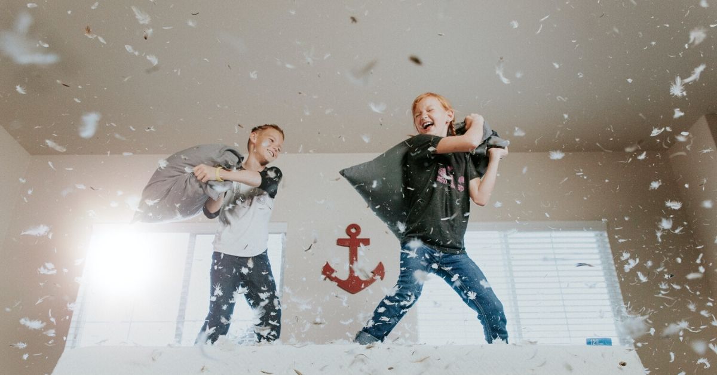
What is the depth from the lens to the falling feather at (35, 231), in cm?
218.6
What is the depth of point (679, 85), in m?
2.088
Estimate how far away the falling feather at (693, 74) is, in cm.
203.1
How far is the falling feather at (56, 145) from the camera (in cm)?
230.1
